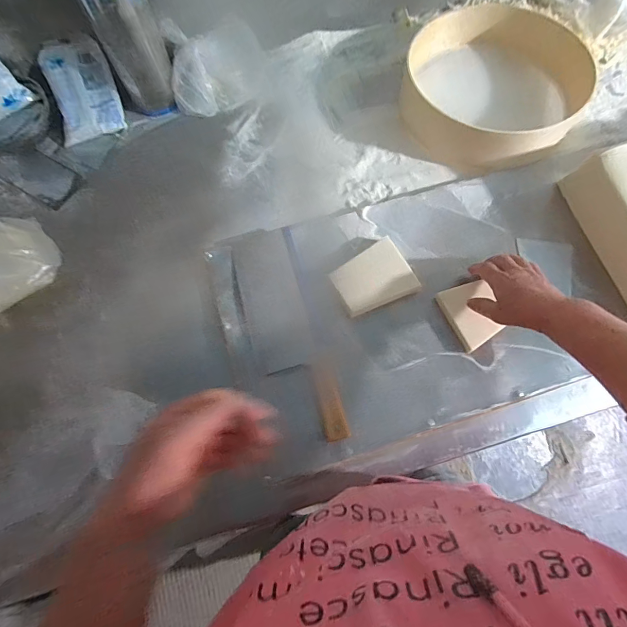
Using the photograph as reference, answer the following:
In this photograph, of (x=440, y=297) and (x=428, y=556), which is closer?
(x=428, y=556)

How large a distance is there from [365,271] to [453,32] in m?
0.507

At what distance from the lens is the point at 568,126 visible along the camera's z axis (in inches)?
24.12

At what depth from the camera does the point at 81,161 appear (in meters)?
0.653

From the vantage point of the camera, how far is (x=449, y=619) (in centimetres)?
19.0

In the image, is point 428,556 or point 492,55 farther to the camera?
point 492,55

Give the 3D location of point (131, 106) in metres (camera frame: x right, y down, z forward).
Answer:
(-0.327, -0.371, 0.675)

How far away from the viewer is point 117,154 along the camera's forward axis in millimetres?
658

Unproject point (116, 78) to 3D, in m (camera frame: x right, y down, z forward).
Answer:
(-0.336, -0.401, 0.642)

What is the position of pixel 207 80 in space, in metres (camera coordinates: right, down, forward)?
(-0.184, -0.405, 0.653)

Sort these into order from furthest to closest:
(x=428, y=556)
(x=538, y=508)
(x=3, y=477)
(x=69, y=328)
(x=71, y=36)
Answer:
(x=538, y=508), (x=71, y=36), (x=69, y=328), (x=3, y=477), (x=428, y=556)

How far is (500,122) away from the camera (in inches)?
29.26

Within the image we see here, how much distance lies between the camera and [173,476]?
27.2cm

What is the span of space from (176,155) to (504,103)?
2.057ft

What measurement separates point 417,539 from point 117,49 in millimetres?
741

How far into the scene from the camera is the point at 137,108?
0.682 m

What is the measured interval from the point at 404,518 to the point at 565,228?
560 mm

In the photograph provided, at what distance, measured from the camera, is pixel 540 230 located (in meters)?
0.613

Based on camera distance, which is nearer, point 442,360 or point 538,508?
point 442,360

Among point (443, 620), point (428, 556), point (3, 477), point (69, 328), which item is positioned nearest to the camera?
point (443, 620)

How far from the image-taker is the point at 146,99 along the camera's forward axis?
654mm

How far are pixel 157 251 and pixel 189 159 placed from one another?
176mm

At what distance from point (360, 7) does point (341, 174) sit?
35.8cm
